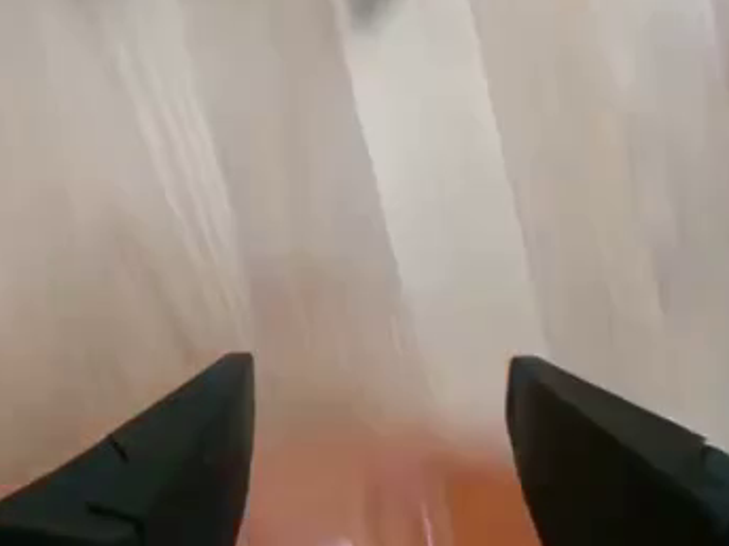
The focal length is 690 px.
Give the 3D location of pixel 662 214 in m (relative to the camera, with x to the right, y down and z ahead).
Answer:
(0.110, -0.022, 0.262)

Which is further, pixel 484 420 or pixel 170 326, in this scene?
pixel 484 420

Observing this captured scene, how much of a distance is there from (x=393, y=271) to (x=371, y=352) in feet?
0.090

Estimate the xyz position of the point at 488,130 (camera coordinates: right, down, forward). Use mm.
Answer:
(41, -48, 235)

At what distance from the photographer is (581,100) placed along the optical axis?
0.815 ft

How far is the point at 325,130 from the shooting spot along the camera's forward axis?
218 mm

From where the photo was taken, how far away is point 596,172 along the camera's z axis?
253 millimetres

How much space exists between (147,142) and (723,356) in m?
0.221

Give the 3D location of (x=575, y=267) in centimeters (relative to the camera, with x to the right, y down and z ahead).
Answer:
(7.5, -0.2, 25.1)

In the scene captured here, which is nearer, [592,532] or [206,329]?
[592,532]

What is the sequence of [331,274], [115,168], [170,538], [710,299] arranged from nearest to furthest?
[170,538]
[115,168]
[331,274]
[710,299]

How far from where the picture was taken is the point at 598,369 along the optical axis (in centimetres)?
25.2

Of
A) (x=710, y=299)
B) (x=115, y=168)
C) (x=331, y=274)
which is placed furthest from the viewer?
(x=710, y=299)

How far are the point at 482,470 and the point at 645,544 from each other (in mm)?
170

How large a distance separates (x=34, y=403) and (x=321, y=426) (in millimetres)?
89

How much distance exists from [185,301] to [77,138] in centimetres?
5.9

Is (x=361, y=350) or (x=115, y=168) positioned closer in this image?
(x=115, y=168)

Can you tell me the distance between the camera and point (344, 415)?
22.7 centimetres

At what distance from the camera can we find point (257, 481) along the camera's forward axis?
22.0 cm

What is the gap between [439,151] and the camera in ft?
0.757

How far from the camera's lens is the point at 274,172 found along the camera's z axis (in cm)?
21.4

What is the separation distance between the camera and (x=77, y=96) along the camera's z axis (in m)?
0.199

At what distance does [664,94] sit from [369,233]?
0.127 metres
